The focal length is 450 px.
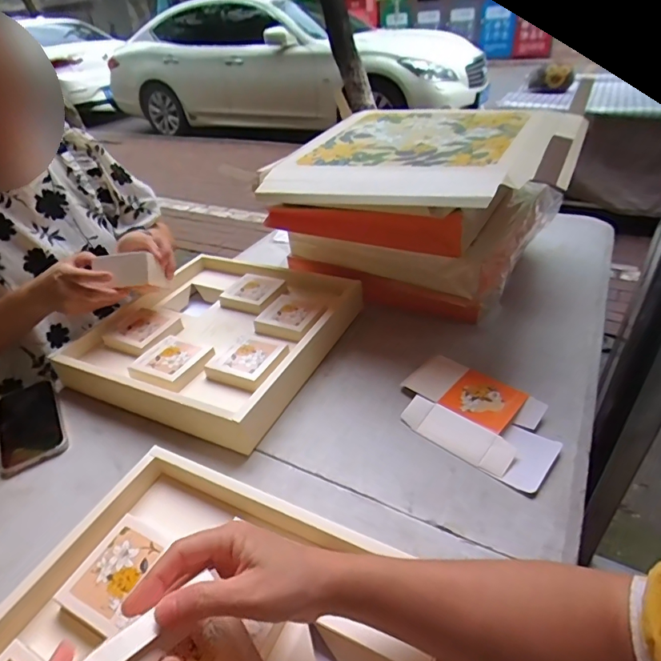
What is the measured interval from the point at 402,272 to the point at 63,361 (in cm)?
52.5

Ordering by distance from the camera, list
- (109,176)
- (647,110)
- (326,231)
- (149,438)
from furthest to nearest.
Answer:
1. (647,110)
2. (109,176)
3. (326,231)
4. (149,438)

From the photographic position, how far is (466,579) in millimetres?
311

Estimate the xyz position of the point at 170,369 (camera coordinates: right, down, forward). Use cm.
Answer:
(-22.1, 5.3, 61.9)

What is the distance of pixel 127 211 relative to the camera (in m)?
0.916

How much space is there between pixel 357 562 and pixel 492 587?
93 mm

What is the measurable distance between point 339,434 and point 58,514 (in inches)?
13.37

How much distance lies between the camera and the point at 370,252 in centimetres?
72.3

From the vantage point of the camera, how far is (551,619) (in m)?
0.295

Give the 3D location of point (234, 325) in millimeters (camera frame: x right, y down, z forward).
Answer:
(-155, -8, 724)

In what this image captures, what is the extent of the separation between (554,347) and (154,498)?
573mm

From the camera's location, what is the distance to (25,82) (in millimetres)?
758

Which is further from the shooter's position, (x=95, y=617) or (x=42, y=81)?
(x=42, y=81)

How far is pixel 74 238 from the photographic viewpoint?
2.720 ft

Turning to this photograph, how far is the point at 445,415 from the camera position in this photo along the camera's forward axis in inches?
22.35

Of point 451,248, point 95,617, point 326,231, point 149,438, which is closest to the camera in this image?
point 95,617

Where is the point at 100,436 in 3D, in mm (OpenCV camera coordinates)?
(-310, 143, 606)

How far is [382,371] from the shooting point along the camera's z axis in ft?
2.211

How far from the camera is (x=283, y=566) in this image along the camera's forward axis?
0.963ft

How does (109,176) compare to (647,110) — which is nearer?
(109,176)

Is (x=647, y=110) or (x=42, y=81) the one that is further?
(x=647, y=110)

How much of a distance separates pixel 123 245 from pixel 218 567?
24.35 inches

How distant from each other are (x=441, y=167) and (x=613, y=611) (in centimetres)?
49.6
